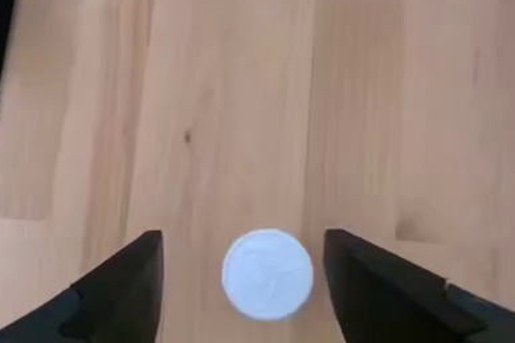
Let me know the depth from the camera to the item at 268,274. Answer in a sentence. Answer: From the look of it, the item at 268,274 is 15.5 cm from the camera.
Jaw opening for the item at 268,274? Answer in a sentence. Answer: Measured across, the item at 268,274 comes to 3.3 cm.
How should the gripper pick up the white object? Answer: Center the fingers around it, then close them gently on opposite sides before lifting.
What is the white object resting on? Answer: The white object is on a light wooden surface.
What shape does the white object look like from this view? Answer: Round, like a circle
